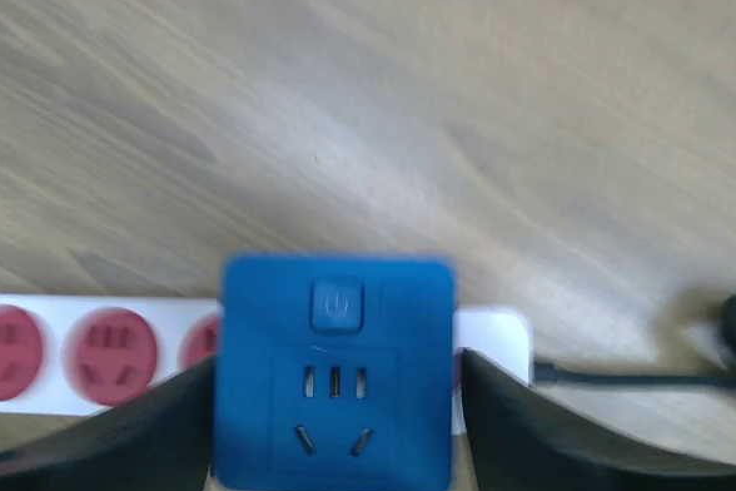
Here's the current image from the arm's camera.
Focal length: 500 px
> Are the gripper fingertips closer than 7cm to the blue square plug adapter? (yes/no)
Yes.
